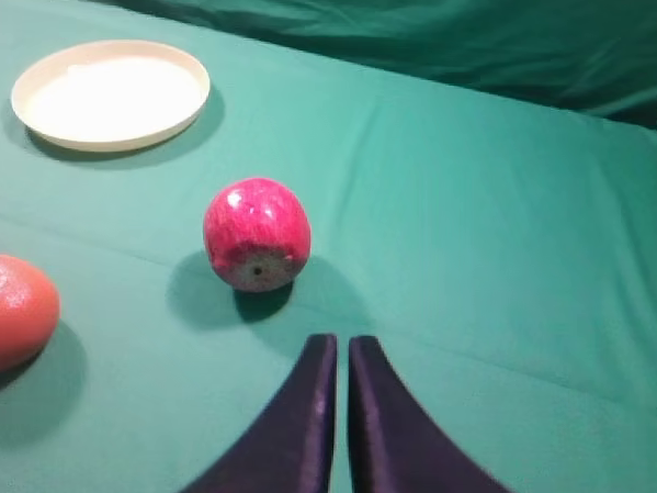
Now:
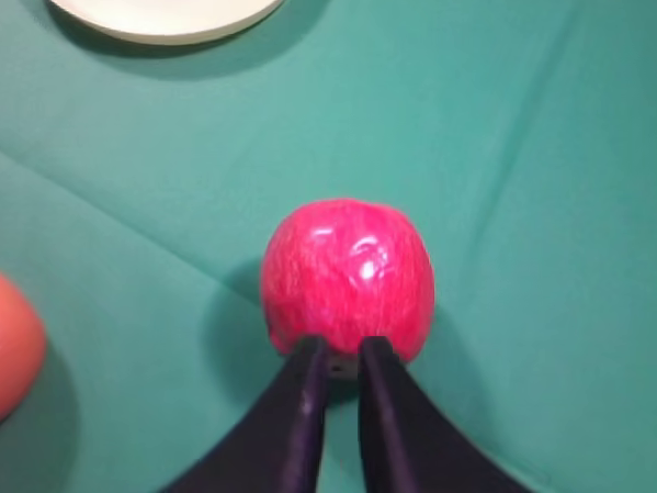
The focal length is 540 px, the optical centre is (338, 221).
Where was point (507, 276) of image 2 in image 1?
[359, 239]
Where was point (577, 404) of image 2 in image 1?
[414, 295]
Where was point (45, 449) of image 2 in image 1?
[63, 378]
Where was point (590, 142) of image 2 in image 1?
[394, 168]
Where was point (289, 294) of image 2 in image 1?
[221, 223]
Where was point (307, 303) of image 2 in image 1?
[233, 223]
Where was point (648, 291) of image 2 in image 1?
[443, 234]
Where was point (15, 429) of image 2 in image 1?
[39, 371]
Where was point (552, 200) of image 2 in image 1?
[378, 199]
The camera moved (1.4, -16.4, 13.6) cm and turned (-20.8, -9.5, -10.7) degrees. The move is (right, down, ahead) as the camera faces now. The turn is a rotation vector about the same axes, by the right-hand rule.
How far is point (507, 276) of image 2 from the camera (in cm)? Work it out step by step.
In image 1: (359, 239)
Lens distortion: small
With the camera's turn undone = (359, 239) rotated by (20.8, 9.5, 10.7) degrees = (470, 48)
Shift in y = 48 − 276 = -228 px
Pixels from centre = 48 − 221 = -173 px
Depth = (focal length × move down − pixels from centre × move ahead) / shift = (540 × (-16.4) − (-173) × 13.6) / (-228) = (-8856 − (-2352.8)) / (-228) = -6503.2 / (-228) = 28.5 cm
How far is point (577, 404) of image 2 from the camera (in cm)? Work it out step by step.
In image 1: (414, 295)
Lens distortion: small
With the camera's turn undone = (414, 295) rotated by (20.8, 9.5, 10.7) degrees = (513, 119)
Shift in y = 119 − 404 = -285 px
Pixels from centre = 119 − 221 = -102 px
Depth = (focal length × move down − pixels from centre × move ahead) / shift = (540 × (-16.4) − (-102) × 13.6) / (-285) = (-8856 − (-1387.2)) / (-285) = -7468.8 / (-285) = 26.2 cm
